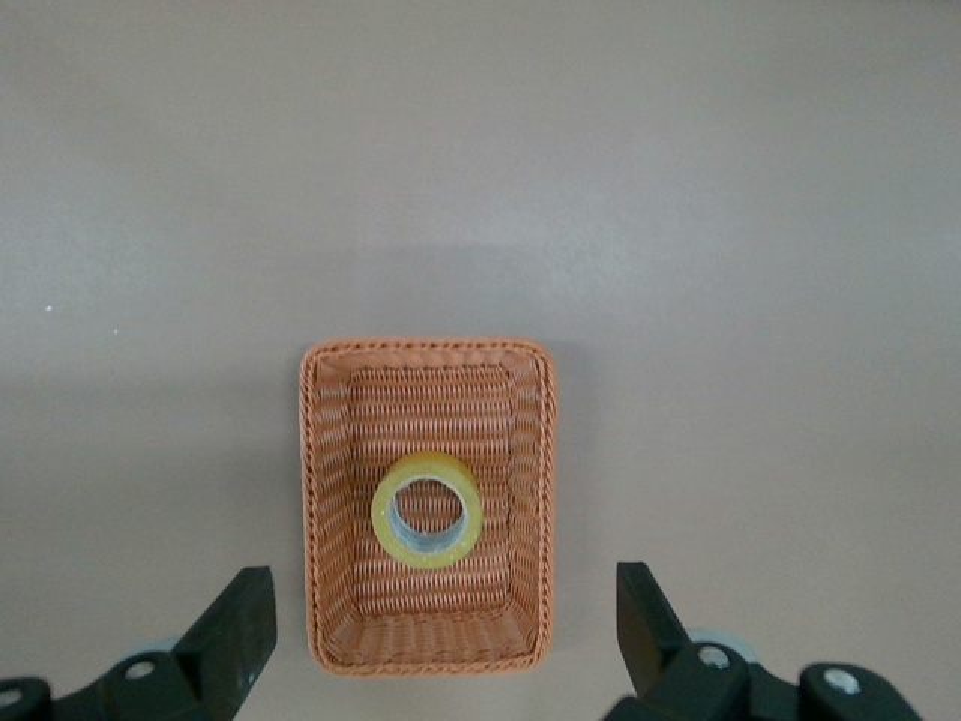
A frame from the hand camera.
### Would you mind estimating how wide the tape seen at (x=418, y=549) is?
11.0 centimeters.

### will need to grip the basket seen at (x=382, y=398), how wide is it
24.1 centimeters.

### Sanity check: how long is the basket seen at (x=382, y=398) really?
33.8 centimeters.

